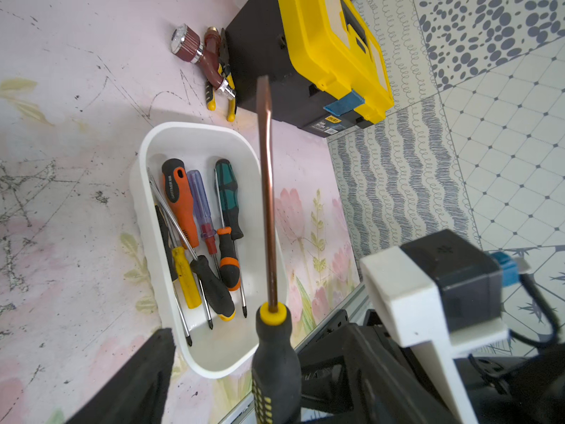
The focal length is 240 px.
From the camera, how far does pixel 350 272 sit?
0.642 m

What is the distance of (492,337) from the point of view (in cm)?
10.8

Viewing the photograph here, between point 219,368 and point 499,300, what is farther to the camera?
point 219,368

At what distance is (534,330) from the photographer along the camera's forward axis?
1.846ft

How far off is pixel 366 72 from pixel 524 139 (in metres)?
0.374

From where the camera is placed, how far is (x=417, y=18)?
61.2 centimetres

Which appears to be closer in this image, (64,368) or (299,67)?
(64,368)

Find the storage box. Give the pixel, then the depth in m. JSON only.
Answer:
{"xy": [196, 127], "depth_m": 0.256}

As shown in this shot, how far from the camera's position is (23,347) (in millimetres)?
168

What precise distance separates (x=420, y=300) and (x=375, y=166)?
2.163 feet

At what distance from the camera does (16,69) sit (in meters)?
0.189

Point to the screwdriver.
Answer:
(268,206)

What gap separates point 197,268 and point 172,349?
0.609 feet

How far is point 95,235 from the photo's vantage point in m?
0.218

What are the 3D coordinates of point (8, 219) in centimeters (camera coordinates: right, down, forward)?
(-22.3, 0.6, 17.2)

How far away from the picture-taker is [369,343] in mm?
88

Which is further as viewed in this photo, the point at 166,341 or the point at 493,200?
the point at 493,200

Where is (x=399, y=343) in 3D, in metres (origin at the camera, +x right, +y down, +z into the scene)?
(0.051, 0.054, 0.111)

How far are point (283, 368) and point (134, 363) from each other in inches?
2.98
